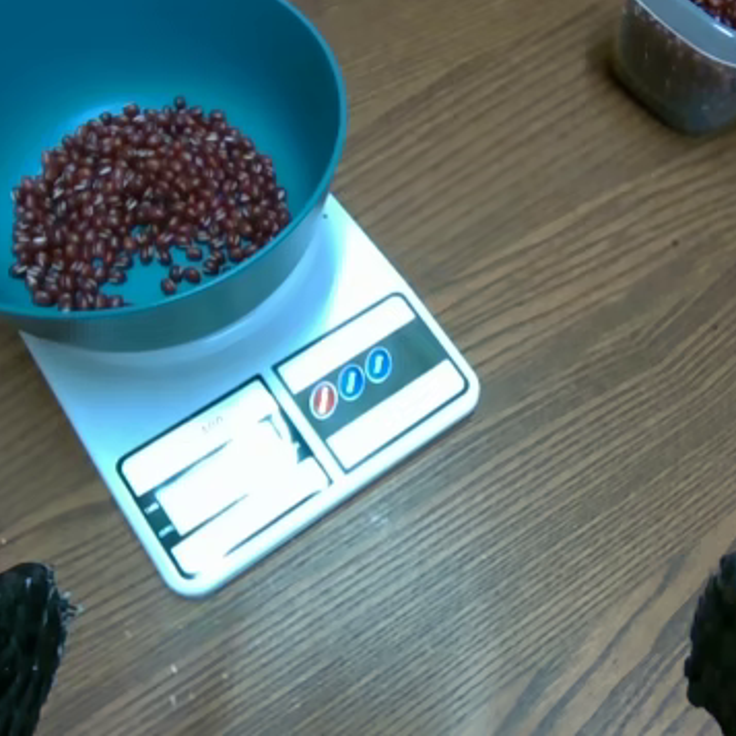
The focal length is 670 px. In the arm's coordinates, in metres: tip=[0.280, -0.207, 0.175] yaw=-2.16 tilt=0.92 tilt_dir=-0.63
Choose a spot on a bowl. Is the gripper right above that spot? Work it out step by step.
Bowl: at (19, 62)
Where the gripper would land: (357, 665)
Offset right in the image ≈ -0.149 m
Offset up in the image ≈ 0.225 m
Image right, in the arm's axes = (cos(yaw), sin(yaw)) = (cos(-2.16), sin(-2.16)) = (-0.556, -0.831)
Image up, in the arm's axes = (-sin(yaw), cos(yaw)) = (0.831, -0.556)
Move = offset right * image right + offset up * image up = -0.149 * (-0.556, -0.831) + 0.225 * (0.831, -0.556) = (0.270, -0.001) m
Target = tip + move = (0.280, -0.207) + (0.270, -0.001) = (0.550, -0.208) m
Length of the move = sqrt(0.270^2 + (-0.001)^2) = 0.270 m
Lined up (within 0.02 m)? 0.270 >= 0.02, so no
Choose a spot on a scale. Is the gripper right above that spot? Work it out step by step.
Scale: at (244, 425)
Where the gripper would land: (357, 665)
Offset right in the image ≈ -0.049 m
Offset up in the image ≈ 0.089 m
Image right, in the arm's axes = (cos(yaw), sin(yaw)) = (cos(-2.16), sin(-2.16)) = (-0.556, -0.831)
Image up, in the arm's axes = (-sin(yaw), cos(yaw)) = (0.831, -0.556)
Move = offset right * image right + offset up * image up = -0.049 * (-0.556, -0.831) + 0.089 * (0.831, -0.556) = (0.101, -0.009) m
Target = tip + move = (0.280, -0.207) + (0.101, -0.009) = (0.381, -0.216) m
Length of the move = sqrt(0.101^2 + (-0.009)^2) = 0.101 m
Lined up (within 0.02 m)? 0.101 >= 0.02, so no
